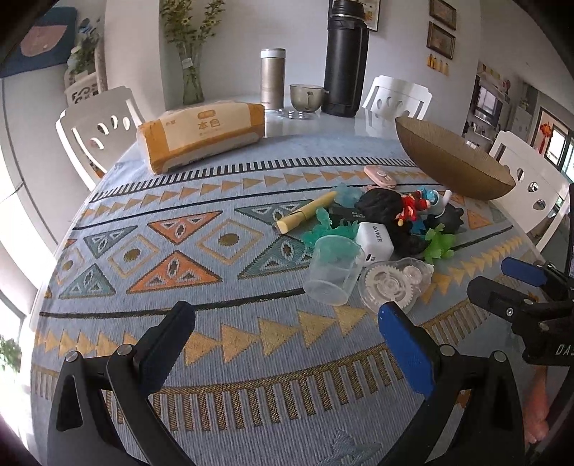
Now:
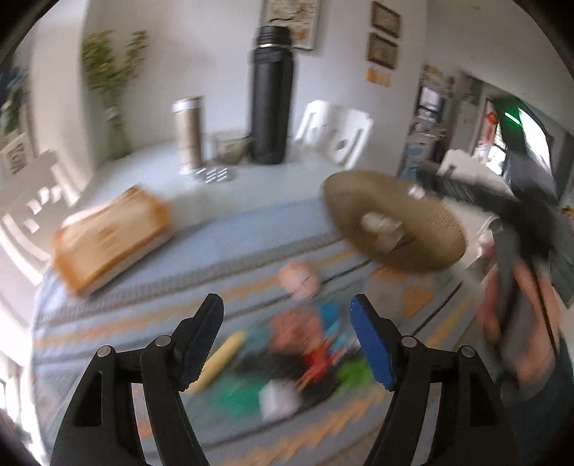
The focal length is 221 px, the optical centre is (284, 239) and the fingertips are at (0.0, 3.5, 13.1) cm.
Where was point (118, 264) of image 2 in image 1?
[208, 145]
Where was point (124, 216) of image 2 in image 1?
[225, 107]
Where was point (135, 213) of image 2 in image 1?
[235, 106]
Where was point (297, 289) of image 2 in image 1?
[376, 182]
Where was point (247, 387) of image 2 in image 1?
[342, 227]
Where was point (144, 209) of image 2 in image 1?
[244, 106]
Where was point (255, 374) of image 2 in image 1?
[349, 218]
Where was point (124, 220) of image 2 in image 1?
[224, 109]
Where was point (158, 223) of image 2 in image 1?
[254, 120]
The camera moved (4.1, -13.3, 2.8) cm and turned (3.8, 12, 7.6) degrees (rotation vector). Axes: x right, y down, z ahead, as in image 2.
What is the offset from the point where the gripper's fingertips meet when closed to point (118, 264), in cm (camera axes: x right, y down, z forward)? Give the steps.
Match in image 1: (208, 145)
Lens distortion: too large to triangulate
Estimated depth ≈ 24.1 cm
Right of the camera ≈ -22.9 cm
Down from the camera ≈ 3.4 cm
Offset = (right, down, depth) - fingertips = (-22.9, 3.4, 24.1) - (0.0, 3.5, 13.1) = (-22.9, -0.1, 11.0) cm
Would the fingertips close on that exact spot? no
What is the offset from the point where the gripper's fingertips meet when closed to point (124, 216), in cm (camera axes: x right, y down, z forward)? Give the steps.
Match in image 1: (225, 107)
Lens distortion: too large to triangulate
Estimated depth ≈ 24.0 cm
Right of the camera ≈ -21.6 cm
Down from the camera ≈ -3.1 cm
Offset = (right, down, depth) - fingertips = (-21.6, -3.1, 24.0) - (0.0, 3.5, 13.1) = (-21.6, -6.6, 10.9) cm
Would the fingertips close on that exact spot? no
